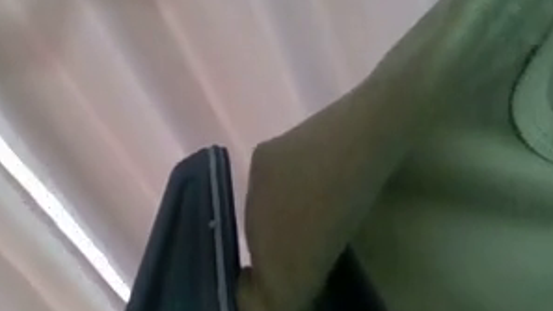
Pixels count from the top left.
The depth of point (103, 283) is 0.93 m.
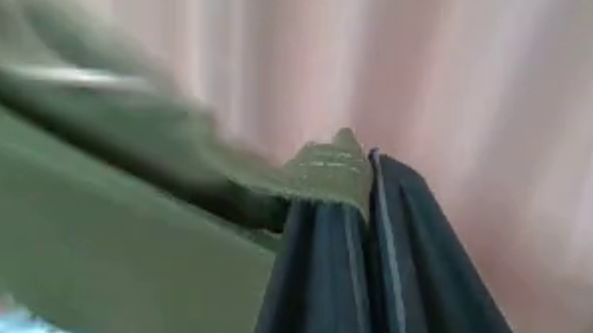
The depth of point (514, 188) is 0.89 m.
